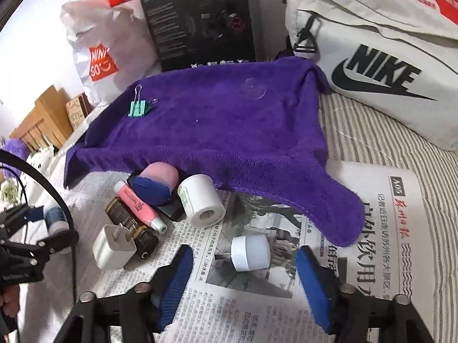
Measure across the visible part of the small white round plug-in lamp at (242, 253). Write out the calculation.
Physical size ≈ 2.4 cm
Endpoints: (240, 236), (245, 272)
Size in the image = √((245 − 240)² + (272 − 236)²) = 36 px
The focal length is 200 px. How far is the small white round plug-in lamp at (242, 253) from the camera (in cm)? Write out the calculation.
Distance = focal length × physical size ÷ size in the image = 200 × 2.4 ÷ 36 = 13.3 cm
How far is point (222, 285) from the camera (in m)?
0.13
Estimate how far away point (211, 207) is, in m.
0.14
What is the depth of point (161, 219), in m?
0.16
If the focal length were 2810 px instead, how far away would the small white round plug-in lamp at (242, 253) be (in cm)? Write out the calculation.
Distance = focal length × physical size ÷ size in the image = 2810 × 2.4 ÷ 36 = 187.3 cm
